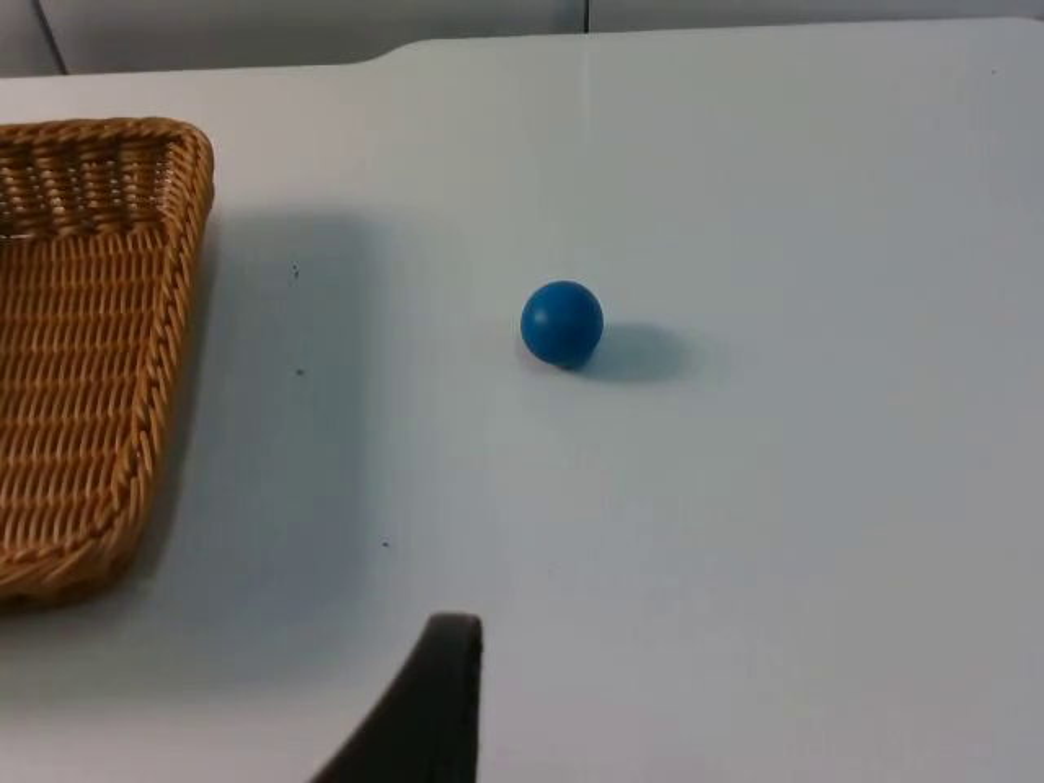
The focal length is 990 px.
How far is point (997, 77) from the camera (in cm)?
70.1
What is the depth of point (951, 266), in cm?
57.6
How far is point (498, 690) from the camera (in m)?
0.412
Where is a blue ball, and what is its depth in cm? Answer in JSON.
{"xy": [561, 322], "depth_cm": 50.2}
